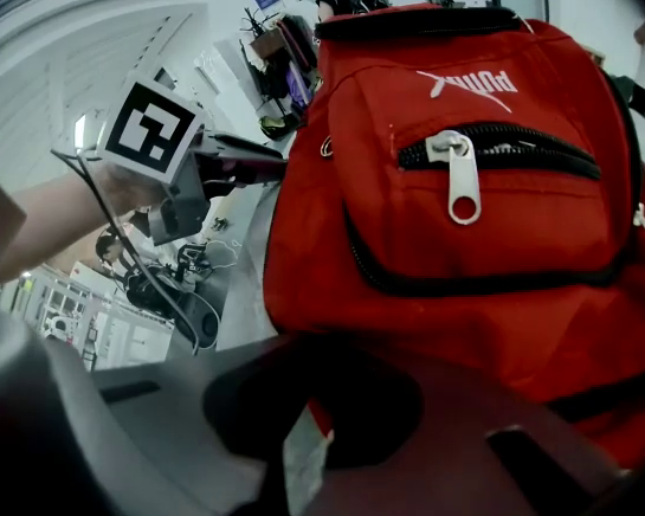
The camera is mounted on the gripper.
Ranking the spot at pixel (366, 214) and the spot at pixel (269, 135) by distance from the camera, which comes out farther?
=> spot at pixel (269, 135)
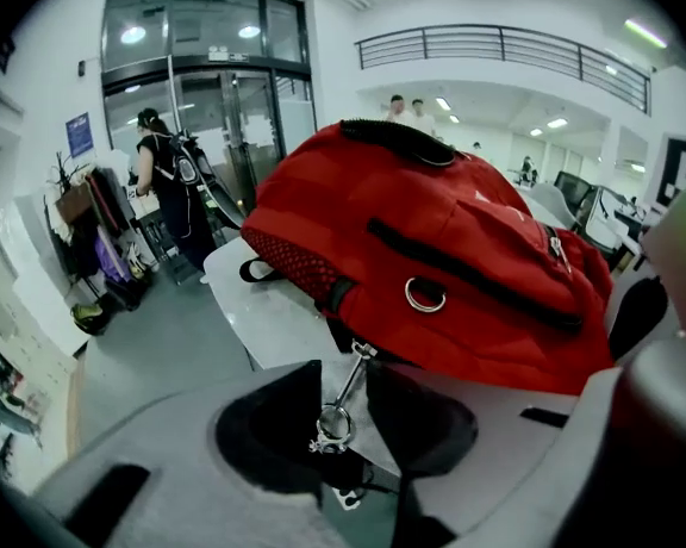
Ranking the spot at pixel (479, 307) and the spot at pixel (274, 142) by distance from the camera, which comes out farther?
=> spot at pixel (274, 142)
